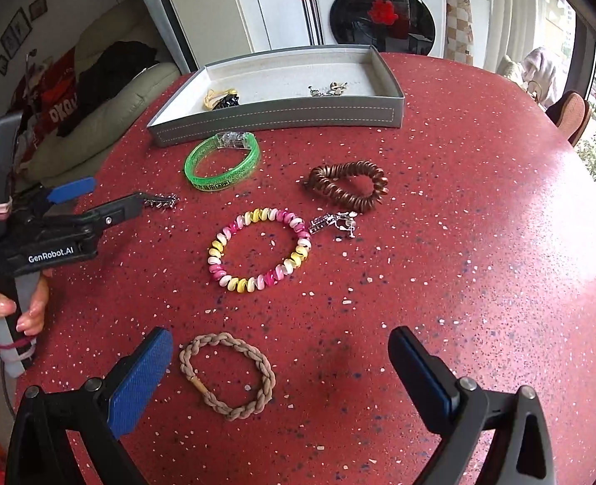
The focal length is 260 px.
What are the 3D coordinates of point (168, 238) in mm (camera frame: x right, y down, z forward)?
(-107, -4, 195)

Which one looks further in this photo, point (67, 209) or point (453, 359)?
point (67, 209)

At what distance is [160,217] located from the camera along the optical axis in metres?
0.211

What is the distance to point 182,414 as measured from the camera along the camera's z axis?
0.396 ft

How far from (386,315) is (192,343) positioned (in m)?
0.121

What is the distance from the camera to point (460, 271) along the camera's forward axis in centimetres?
14.7

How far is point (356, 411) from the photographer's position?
11.4cm

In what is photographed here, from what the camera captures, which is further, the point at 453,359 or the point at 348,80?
the point at 348,80

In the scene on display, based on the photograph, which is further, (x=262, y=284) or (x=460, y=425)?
(x=262, y=284)

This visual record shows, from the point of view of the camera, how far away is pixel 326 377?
0.127 meters

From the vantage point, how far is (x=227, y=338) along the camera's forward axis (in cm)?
14.0

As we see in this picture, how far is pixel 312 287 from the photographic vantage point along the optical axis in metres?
0.157

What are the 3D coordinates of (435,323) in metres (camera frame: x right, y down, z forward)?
(0.084, 0.047, 0.133)

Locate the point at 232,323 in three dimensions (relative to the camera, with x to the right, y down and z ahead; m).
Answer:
(-0.041, 0.050, 0.151)

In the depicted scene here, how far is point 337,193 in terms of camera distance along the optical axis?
0.579 feet

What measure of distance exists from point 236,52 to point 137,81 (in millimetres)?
413

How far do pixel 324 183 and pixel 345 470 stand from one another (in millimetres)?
184

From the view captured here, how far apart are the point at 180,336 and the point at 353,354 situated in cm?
11.1

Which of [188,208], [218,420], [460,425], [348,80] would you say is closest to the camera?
[460,425]

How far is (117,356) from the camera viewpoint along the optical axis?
0.144 metres

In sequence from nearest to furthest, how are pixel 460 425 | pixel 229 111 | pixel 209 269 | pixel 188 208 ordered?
pixel 460 425 < pixel 209 269 < pixel 188 208 < pixel 229 111

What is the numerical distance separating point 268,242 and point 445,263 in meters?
0.124

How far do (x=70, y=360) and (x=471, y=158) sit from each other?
16.82 inches
